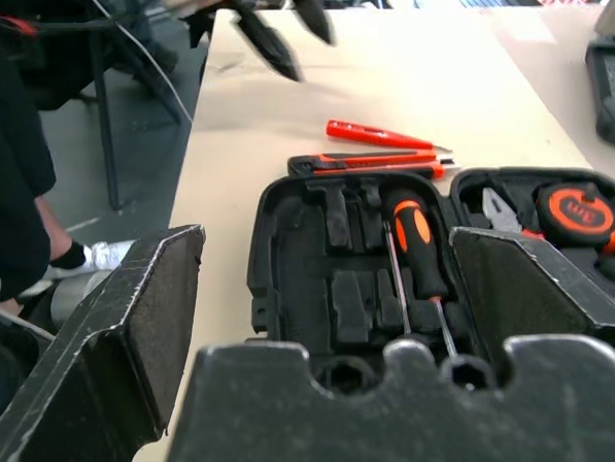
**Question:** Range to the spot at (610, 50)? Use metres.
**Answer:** 0.489 metres

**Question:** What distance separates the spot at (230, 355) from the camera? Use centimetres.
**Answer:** 5.2 centimetres

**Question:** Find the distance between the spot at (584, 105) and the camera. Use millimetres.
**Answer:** 458 millimetres

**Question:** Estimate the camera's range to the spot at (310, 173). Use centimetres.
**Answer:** 35.2 centimetres

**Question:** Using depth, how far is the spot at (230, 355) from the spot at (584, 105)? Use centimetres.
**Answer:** 54.1 centimetres

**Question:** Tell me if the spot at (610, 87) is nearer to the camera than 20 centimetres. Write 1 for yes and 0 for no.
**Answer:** 0

